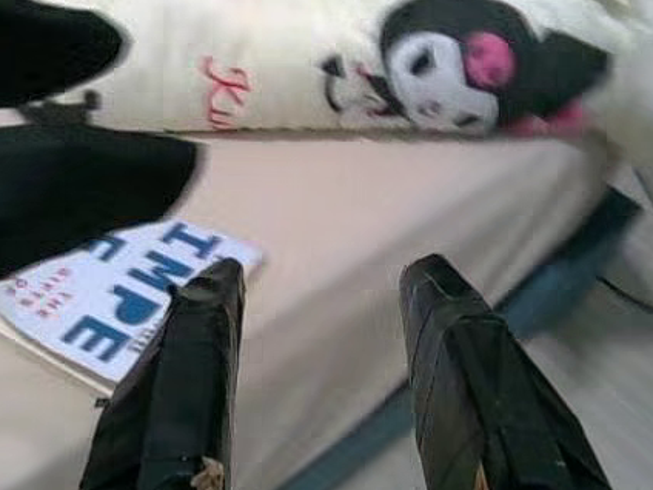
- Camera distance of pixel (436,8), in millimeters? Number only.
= 482
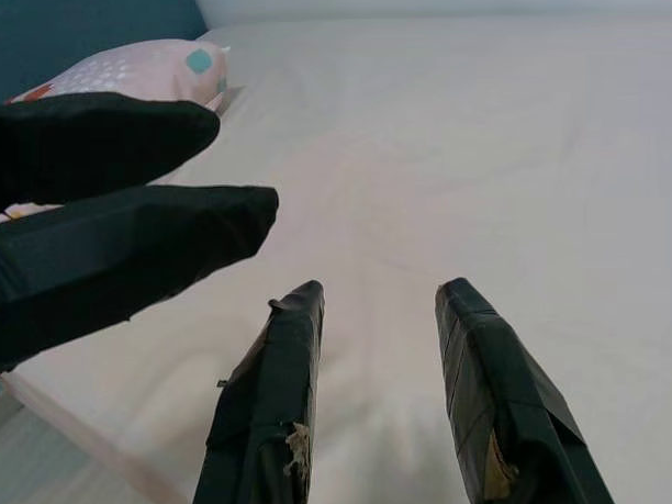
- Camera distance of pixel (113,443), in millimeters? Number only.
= 388
